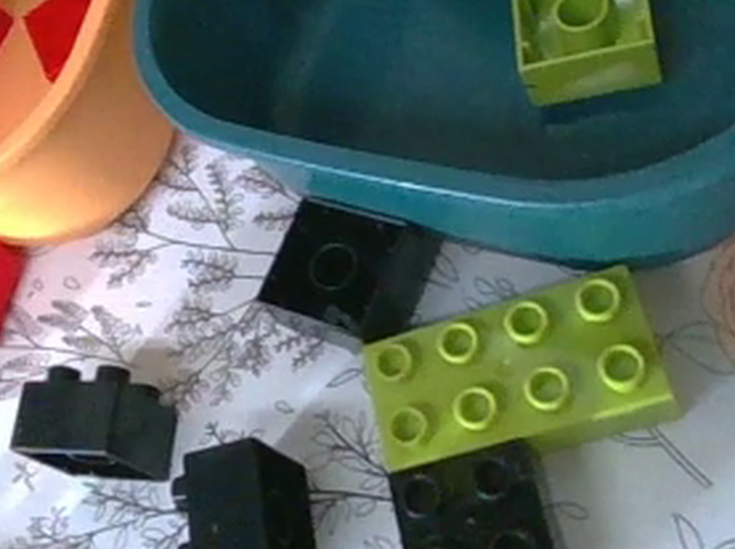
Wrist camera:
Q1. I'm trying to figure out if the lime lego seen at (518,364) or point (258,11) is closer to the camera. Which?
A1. lime lego seen at (518,364)

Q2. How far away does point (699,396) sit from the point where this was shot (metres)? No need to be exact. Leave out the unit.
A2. 0.24

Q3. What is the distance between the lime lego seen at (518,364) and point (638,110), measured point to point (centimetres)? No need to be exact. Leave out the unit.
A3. 8

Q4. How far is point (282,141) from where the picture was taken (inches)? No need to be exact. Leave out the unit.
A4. 9

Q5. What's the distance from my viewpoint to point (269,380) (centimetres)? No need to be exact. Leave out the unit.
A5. 28

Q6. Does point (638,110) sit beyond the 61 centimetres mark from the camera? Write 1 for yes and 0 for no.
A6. 0

